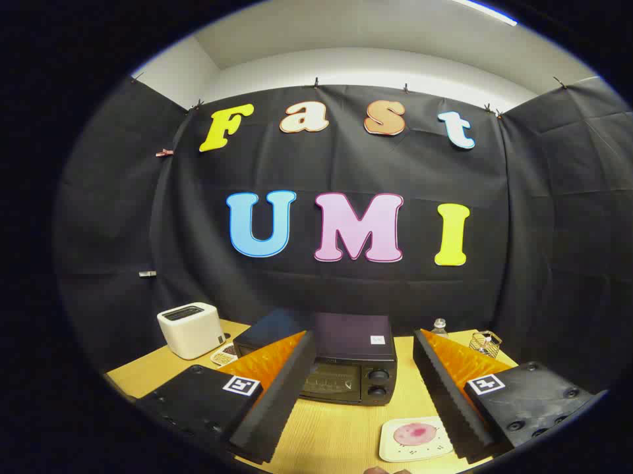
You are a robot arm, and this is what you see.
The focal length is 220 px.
Question: Where in the image do you see the black toaster oven, and how far from the camera (in centimeters)? Not visible? Then just say "not visible".
Answer: (349, 368), 31cm

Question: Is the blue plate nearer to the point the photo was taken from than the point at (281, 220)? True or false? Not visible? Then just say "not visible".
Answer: not visible

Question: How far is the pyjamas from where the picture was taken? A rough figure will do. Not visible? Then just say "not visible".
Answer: not visible

Question: Need to know if the point at (441, 143) is further from the camera than the point at (424, 374). True or false?
Answer: True.

Question: Which one is closer up, the point at (340, 362) or the point at (277, 108)?
Answer: The point at (340, 362).

Question: The point at (488, 216) from the white pop-up toaster located at (190, 329), distance? A rough figure will do. Not visible? Then just say "not visible".
Answer: 126cm.

